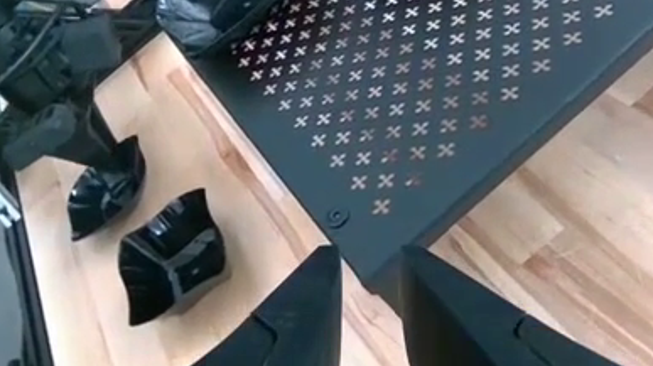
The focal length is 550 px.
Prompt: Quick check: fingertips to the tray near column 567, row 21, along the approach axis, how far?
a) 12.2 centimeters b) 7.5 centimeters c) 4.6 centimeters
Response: a

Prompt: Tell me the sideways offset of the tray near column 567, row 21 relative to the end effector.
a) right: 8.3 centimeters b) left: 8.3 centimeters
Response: a

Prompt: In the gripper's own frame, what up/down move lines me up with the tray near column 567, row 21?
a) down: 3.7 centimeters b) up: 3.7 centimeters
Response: b

